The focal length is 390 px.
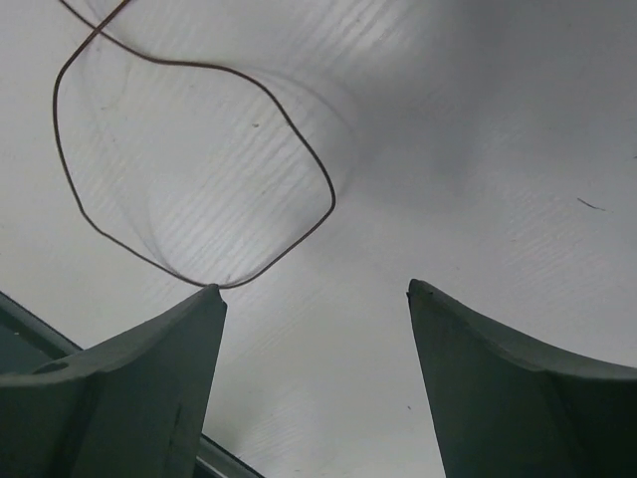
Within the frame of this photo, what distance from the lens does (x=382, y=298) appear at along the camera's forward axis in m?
0.23

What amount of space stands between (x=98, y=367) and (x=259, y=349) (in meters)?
0.21

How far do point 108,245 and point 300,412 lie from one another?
18.7 centimetres

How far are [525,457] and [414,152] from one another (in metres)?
0.14

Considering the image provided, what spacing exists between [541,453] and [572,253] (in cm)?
15.6

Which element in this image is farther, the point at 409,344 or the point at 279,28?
the point at 409,344

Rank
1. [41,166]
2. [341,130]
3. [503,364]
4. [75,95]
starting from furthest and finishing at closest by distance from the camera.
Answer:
[41,166]
[75,95]
[341,130]
[503,364]

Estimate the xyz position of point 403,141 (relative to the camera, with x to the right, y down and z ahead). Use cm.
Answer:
(3.9, -4.8, 18.2)

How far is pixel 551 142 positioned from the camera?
0.17 metres

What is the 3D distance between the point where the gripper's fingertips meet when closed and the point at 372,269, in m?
0.08

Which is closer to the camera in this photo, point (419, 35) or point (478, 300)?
point (419, 35)

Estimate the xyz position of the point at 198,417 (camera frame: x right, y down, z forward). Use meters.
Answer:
(-0.036, 0.052, 0.116)

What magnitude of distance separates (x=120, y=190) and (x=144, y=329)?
0.533 feet

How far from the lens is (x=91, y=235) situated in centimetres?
25.6

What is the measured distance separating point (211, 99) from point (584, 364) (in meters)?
0.18

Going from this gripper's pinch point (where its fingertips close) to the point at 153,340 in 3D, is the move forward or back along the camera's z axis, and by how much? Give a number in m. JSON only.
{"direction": "back", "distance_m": 0.060}

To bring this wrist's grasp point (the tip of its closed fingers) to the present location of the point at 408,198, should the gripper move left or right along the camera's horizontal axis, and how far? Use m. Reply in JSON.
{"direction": "right", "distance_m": 0.046}

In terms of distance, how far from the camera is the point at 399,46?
0.533 feet

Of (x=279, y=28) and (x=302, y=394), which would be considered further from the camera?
(x=302, y=394)

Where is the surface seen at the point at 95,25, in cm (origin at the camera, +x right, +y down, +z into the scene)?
(-10.8, -10.6, 18.5)

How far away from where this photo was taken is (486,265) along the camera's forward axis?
8.05 inches

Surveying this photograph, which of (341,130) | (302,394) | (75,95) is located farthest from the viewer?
(302,394)

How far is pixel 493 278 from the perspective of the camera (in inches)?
8.16

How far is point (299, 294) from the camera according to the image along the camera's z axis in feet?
0.80

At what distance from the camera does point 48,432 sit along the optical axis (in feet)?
0.18

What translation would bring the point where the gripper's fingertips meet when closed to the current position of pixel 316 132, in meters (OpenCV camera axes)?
(0.000, -0.072, 0.040)

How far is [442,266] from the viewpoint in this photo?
21.1 cm
